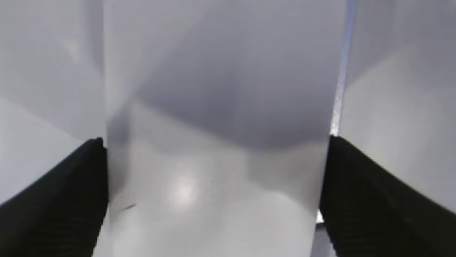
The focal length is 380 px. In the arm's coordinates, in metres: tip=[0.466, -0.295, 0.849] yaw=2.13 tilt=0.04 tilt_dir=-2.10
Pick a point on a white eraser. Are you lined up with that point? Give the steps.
White eraser: pixel (222, 103)
Spot straight below the gripper: (212, 160)
Offset right in the image ≈ 0.003 m
Offset up in the image ≈ 0.027 m
Image right, in the arm's axes = (cos(yaw), sin(yaw)) = (cos(2.13), sin(2.13)) = (-0.531, 0.848)
Image up, in the arm's axes = (-sin(yaw), cos(yaw)) = (-0.848, -0.531)
Move = offset right * image right + offset up * image up = 0.003 * (-0.531, 0.848) + 0.027 * (-0.848, -0.531) = (-0.024, -0.012) m
New position = tip + move = (0.466, -0.295) + (-0.024, -0.012) = (0.442, -0.307) m
Length of the move = sqrt((-0.024)^2 + (-0.012)^2) = 0.027 m
Lined up (within 0.02 m)? 0.027 >= 0.02, so no
